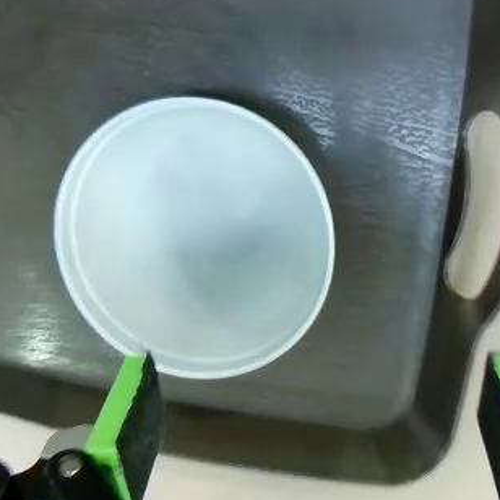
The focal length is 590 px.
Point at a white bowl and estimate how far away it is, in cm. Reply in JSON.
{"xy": [195, 236], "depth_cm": 27.0}
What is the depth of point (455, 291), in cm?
27.0
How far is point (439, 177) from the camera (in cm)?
26.7
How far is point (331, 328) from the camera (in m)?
0.286
